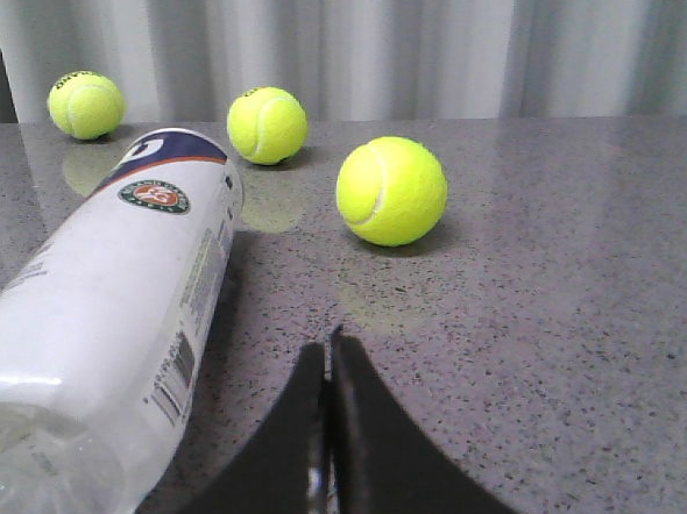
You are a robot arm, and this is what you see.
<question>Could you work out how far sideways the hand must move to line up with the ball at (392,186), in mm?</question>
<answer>right: 37 millimeters</answer>
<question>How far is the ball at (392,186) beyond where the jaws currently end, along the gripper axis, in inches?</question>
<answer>roughly 8.0 inches</answer>
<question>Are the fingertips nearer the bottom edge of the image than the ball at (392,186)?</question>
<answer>yes</answer>
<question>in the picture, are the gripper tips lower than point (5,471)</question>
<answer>no</answer>
